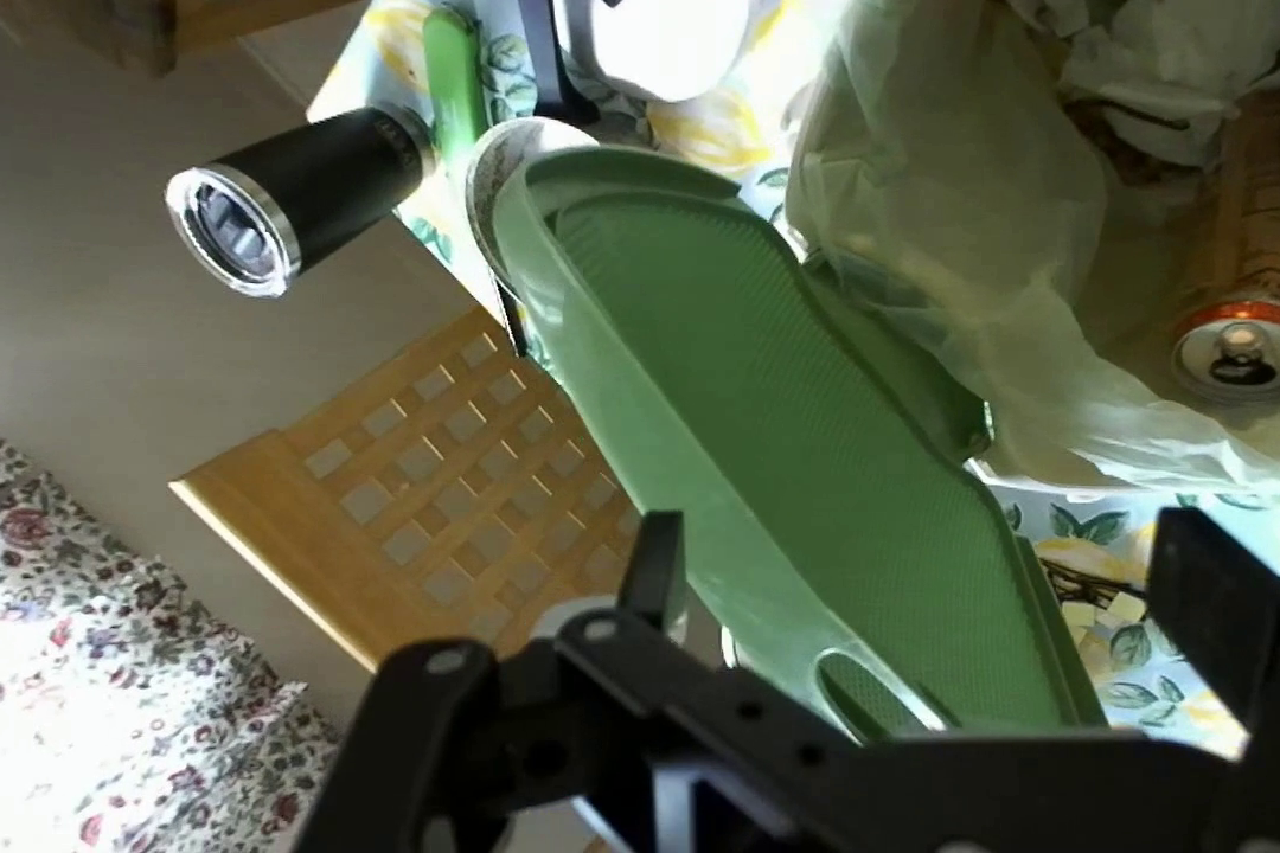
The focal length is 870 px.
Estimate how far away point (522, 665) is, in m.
0.116
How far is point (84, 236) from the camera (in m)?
1.281
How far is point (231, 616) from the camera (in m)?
1.284
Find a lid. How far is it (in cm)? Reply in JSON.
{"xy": [778, 414], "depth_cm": 27.9}
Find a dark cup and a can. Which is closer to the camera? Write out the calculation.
Dark cup: pixel (304, 194), depth ~ 59.9 cm
Can: pixel (1256, 249), depth ~ 36.1 cm
Comparison: 36.1 < 59.9
Closer to the camera: can
